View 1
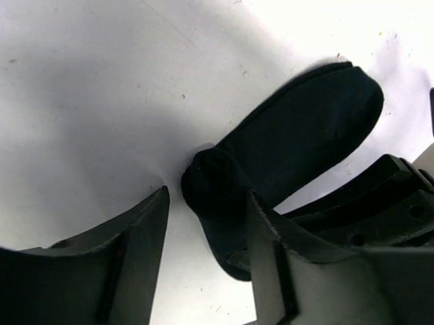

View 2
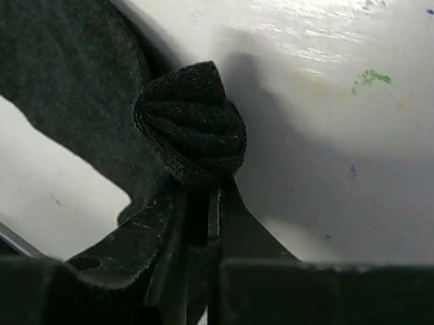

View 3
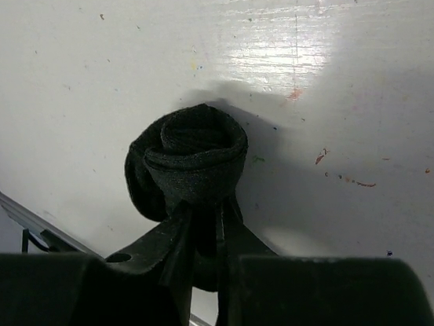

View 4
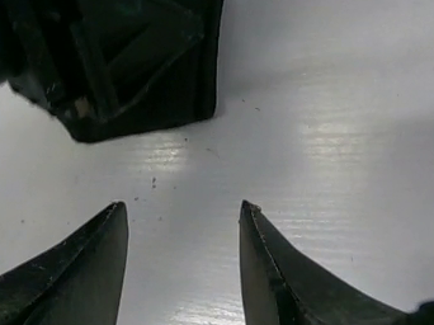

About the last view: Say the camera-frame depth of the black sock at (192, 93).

Close to 28.3 centimetres.

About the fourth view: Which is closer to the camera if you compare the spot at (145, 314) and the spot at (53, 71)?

The closer one is the spot at (53, 71).

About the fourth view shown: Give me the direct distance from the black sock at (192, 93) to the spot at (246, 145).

My estimate is 4.4 centimetres.

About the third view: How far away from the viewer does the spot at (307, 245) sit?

It's about 15.2 centimetres away.

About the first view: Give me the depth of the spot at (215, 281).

Approximately 23.4 centimetres.

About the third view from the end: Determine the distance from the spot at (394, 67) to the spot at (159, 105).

Roughly 6.1 centimetres.

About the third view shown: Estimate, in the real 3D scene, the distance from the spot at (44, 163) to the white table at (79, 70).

About 18.4 centimetres, straight-line.

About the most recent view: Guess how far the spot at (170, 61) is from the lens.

The depth is 25.9 centimetres.

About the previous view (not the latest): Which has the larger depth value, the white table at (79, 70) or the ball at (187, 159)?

The more distant is the white table.

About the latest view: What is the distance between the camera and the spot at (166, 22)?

24.4 centimetres, roughly.

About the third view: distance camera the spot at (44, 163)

About 33.0 centimetres.

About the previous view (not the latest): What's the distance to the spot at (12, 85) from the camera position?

It's about 26.2 centimetres away.

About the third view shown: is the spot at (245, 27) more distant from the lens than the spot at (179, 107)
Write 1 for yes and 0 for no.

0

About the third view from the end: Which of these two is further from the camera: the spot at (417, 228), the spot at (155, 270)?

I think the spot at (417, 228).

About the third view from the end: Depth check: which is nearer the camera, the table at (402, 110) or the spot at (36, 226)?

The table at (402, 110) is in front.

